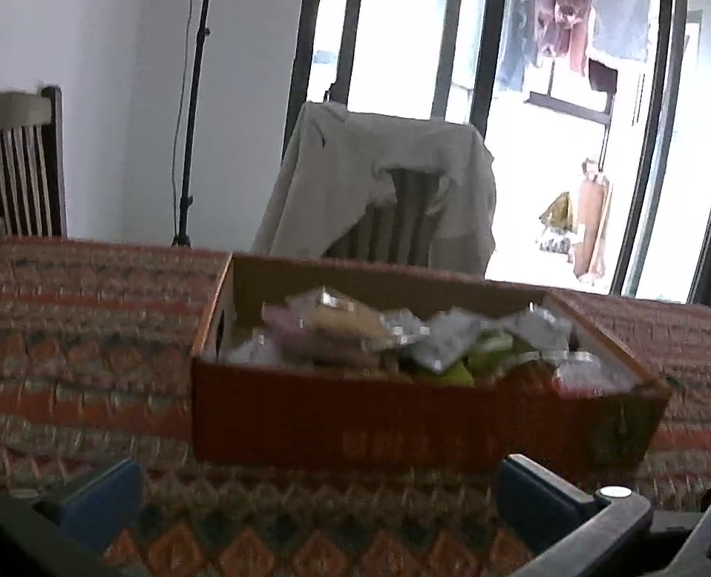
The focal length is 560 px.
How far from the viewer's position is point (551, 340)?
0.409 metres

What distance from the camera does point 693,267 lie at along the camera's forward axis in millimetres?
2611

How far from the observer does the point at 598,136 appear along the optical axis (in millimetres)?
3906

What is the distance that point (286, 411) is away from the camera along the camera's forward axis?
0.311 metres

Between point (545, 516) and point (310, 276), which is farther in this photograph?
point (310, 276)

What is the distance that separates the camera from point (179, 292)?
0.580m

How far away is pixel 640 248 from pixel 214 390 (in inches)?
104.13

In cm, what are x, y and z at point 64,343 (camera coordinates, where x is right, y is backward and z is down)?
(-24.8, -42.8, 4.4)

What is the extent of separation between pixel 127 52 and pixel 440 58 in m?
1.196

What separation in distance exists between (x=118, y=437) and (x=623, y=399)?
334mm

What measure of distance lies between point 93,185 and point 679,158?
2658 millimetres

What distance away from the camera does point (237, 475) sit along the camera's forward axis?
0.310 m

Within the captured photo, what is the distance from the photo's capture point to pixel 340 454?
1.069 ft

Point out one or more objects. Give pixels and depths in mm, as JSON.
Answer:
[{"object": "orange cardboard box", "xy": [400, 431], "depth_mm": 324}]

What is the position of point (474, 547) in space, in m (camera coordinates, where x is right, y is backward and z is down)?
(0.068, -0.281, 0.143)

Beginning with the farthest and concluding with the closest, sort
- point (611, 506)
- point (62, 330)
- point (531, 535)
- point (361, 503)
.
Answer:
point (62, 330), point (361, 503), point (531, 535), point (611, 506)

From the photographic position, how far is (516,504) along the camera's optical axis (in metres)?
0.121

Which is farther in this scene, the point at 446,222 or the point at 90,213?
the point at 90,213
